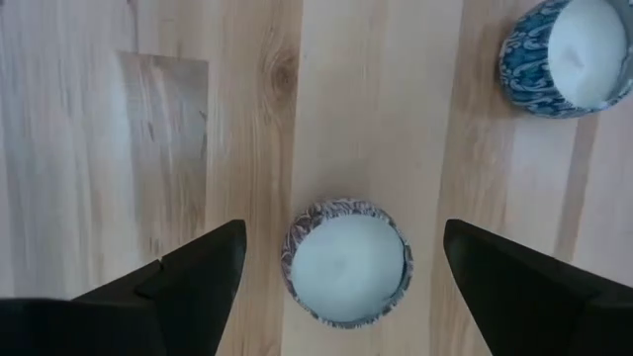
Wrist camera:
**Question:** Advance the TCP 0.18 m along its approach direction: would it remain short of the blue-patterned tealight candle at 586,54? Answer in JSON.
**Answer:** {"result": false}

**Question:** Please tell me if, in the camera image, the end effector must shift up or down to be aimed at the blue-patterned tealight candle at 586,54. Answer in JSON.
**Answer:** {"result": "up"}

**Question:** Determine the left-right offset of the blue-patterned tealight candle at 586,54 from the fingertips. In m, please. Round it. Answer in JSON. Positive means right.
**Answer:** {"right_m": 0.12}

